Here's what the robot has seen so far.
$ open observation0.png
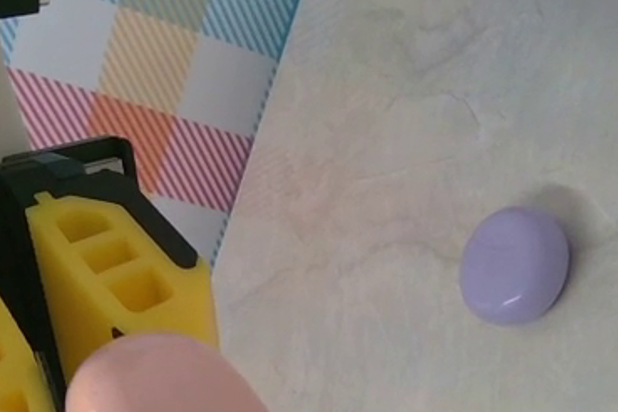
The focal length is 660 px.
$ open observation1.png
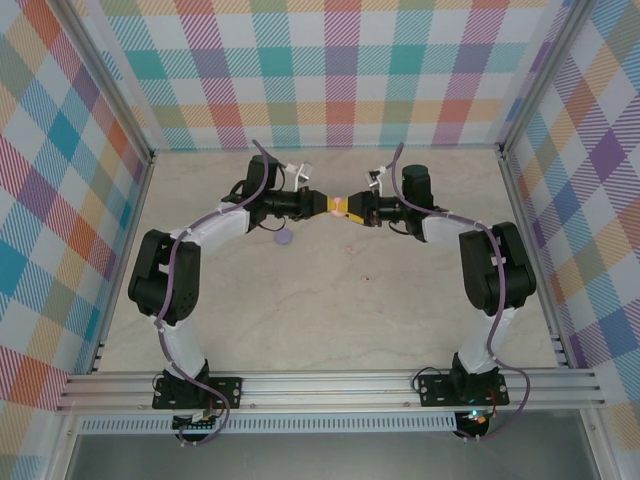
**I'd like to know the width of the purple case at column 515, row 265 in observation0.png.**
Approximately 44 millimetres

